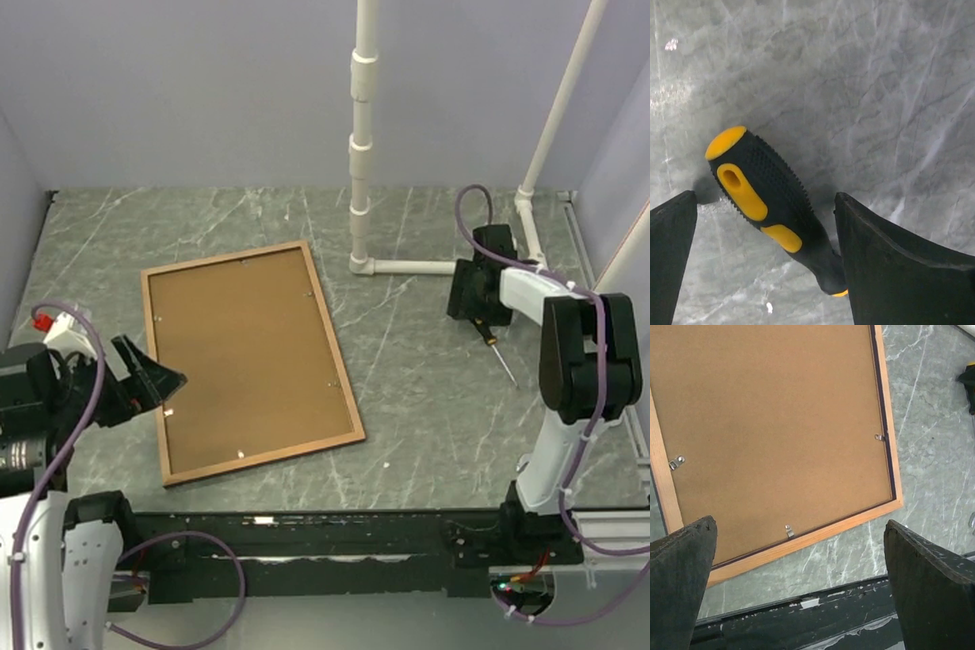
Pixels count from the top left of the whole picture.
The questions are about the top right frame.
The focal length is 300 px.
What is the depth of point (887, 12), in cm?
12.4
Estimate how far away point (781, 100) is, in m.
0.137
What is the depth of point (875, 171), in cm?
14.9
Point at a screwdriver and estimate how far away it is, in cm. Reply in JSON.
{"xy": [754, 175], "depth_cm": 11.8}
